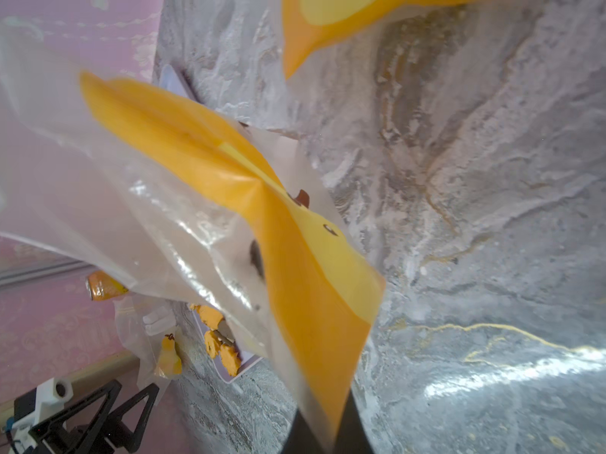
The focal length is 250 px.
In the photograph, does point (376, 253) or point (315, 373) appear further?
point (376, 253)

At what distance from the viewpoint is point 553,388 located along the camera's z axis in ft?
0.406

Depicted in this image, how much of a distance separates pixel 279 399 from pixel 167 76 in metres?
0.439

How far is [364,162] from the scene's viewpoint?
0.181 meters

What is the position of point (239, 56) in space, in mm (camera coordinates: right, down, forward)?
(-65, -164, 266)

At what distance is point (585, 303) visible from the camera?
109mm

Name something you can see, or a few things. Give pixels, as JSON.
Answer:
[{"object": "clear ziploc bag", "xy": [234, 204]}]

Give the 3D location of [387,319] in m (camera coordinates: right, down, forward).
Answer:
(0.065, 0.065, 0.190)

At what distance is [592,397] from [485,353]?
44 millimetres

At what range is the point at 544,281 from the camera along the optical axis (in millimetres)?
119

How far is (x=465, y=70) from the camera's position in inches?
5.03

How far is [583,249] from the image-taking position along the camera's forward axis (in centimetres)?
10.7

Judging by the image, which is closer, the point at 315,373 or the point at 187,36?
the point at 315,373

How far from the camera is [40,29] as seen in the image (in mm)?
370

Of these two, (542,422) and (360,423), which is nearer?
(360,423)

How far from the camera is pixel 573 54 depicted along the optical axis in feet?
0.324

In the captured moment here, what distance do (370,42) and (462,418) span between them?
239 mm

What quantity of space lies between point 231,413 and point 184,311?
0.202 meters
